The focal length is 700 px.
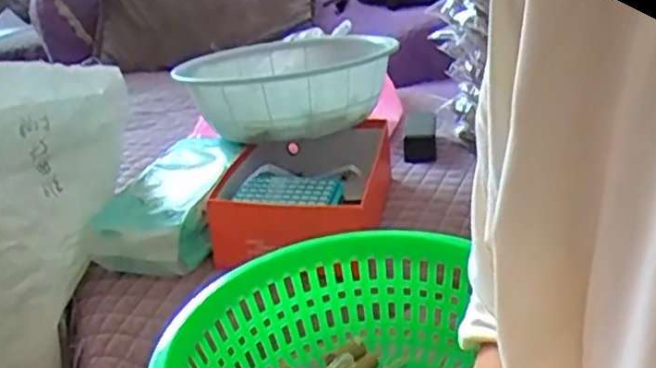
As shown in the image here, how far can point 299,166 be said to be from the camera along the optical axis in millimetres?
1080

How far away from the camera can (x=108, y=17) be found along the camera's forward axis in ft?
5.653

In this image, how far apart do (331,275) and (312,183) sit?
20.3 cm

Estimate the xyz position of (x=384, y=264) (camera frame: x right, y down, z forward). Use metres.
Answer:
(0.055, 0.077, 0.673)

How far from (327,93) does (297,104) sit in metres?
0.042

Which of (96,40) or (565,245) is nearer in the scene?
(565,245)

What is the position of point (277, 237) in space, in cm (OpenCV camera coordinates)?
(-6.2, 6.6, 85.7)

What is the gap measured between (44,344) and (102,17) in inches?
42.81

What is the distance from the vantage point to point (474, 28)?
1010mm

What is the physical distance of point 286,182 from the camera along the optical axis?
2.791 ft

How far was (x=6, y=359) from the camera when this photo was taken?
78.6 centimetres

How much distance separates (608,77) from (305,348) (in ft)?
1.590

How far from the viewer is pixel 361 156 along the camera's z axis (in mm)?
1113

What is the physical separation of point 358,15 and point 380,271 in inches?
45.77

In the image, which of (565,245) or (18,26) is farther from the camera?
(18,26)

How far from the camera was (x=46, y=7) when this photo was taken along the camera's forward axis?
5.414 ft

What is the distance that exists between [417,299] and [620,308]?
42.7 centimetres

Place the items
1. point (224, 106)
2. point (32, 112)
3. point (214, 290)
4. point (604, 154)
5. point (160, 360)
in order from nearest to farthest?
point (604, 154) < point (160, 360) < point (214, 290) < point (32, 112) < point (224, 106)

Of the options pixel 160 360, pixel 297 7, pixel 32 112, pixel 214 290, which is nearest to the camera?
pixel 160 360

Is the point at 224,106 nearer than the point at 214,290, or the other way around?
the point at 214,290

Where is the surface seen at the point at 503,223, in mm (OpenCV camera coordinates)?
(70, 16, 281)

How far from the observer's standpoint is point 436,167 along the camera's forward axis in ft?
3.546

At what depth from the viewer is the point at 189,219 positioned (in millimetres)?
837
